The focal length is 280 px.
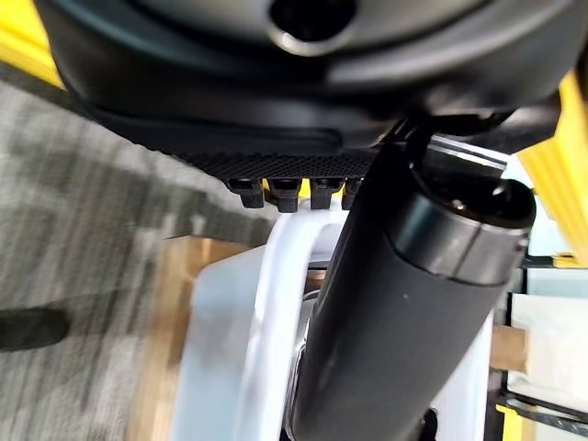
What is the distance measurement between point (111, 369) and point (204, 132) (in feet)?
2.15

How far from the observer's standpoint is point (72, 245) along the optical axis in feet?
1.64

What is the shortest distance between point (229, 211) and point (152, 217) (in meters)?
0.17

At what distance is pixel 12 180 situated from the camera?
17.69 inches

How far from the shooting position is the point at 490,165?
61 millimetres

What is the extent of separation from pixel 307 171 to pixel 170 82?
4.4 cm

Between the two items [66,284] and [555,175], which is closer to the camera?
[555,175]

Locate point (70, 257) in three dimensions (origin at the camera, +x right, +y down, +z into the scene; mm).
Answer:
(-426, 46, 497)

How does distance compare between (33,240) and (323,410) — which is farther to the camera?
(33,240)

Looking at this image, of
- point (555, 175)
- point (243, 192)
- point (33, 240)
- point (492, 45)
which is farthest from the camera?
point (33, 240)

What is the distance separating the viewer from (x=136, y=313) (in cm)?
56.1

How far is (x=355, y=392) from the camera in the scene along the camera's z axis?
9.3 cm

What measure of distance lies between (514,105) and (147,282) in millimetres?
652

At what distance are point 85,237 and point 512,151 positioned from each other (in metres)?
0.64

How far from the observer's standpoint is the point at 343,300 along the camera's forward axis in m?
0.08

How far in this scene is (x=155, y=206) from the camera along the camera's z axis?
58.4 cm

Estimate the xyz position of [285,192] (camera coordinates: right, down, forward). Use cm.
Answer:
(-1.1, -1.9, 13.5)

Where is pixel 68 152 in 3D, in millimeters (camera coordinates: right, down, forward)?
(-429, -141, 495)

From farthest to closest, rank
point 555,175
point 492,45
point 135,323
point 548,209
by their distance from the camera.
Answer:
point 135,323
point 548,209
point 555,175
point 492,45

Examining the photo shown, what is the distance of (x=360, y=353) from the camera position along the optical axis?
0.09m

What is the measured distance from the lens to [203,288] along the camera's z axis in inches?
18.65

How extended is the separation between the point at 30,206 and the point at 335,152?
62.0cm

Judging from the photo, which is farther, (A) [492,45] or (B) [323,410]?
(B) [323,410]
